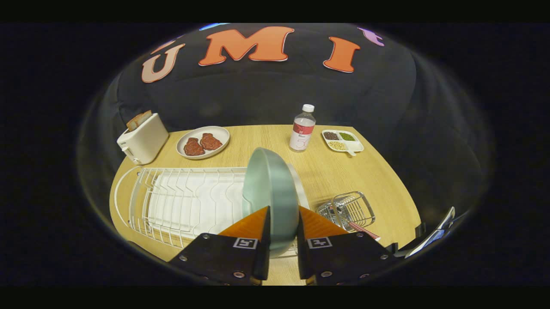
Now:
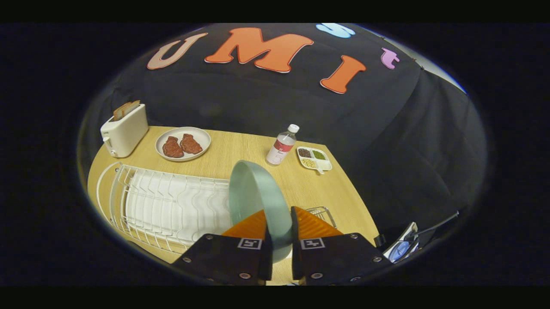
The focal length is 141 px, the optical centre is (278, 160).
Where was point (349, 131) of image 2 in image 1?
[373, 108]
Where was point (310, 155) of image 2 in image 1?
[337, 137]
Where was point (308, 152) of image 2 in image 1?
[334, 134]
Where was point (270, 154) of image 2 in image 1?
[292, 140]
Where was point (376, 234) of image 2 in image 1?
[418, 223]
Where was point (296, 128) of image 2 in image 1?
[311, 107]
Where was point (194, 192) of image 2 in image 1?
[214, 186]
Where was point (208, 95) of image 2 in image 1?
[218, 95]
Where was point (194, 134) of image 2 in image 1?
[213, 132]
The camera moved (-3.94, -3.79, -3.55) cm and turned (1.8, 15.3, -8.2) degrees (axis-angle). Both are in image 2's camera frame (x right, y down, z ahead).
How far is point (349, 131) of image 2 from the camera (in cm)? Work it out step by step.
Match in image 1: (373, 108)
Lens distortion: too large to triangulate
Depth by eye ≈ 70.1 cm
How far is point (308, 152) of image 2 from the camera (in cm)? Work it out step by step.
Match in image 1: (334, 134)
Lens distortion: too large to triangulate
Depth by eye ≈ 61.6 cm
